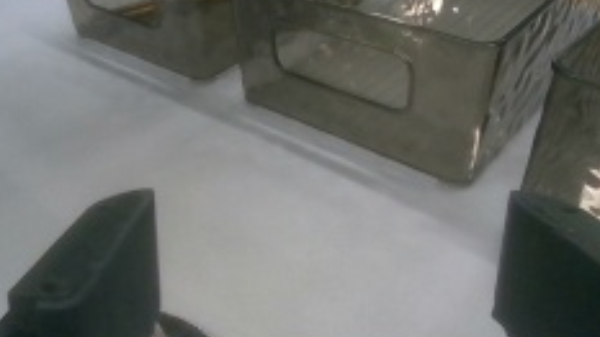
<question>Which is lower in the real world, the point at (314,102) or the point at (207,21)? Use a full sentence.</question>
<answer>The one that's lower is the point at (314,102).</answer>
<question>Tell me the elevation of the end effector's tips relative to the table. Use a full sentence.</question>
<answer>To bring its tips level with the table, the hand must descend 10.5 cm.</answer>
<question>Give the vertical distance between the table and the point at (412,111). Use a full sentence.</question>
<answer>Relative to the table, the height of the point at (412,111) is 3.6 cm.</answer>
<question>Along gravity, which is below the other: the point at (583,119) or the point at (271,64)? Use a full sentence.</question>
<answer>Of the point at (583,119) and the point at (271,64), the point at (271,64) is lower.</answer>
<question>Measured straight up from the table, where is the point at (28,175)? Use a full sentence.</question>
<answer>Measured up from the table, the point at (28,175) is at 0.0 cm.</answer>
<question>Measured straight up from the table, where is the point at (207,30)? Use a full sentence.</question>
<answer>Relative to the table, the height of the point at (207,30) is 3.4 cm.</answer>
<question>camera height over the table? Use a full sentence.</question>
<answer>The camera is 18.4 cm above the table.</answer>
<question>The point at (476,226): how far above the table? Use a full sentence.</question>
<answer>The point at (476,226) is 0.0 cm above the table.</answer>
